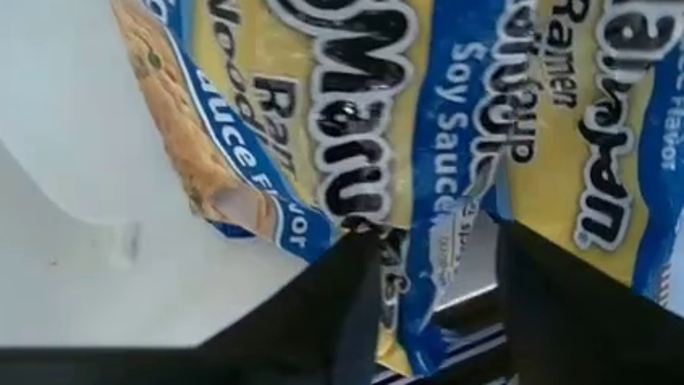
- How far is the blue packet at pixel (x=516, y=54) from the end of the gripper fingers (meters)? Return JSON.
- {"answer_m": 0.046}
